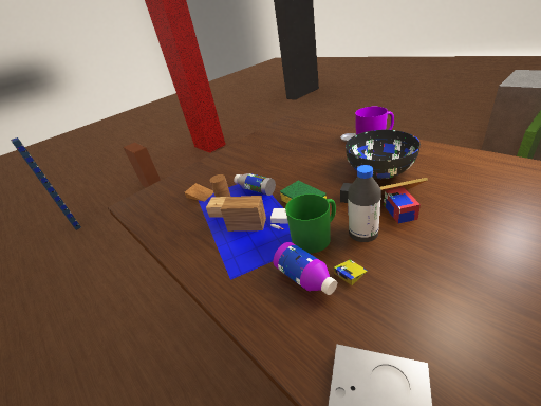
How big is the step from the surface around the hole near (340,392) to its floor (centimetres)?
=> 0.4
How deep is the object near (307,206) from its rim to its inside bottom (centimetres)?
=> 9.4
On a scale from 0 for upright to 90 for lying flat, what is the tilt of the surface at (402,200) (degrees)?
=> 89
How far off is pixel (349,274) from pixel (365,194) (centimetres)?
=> 16.1
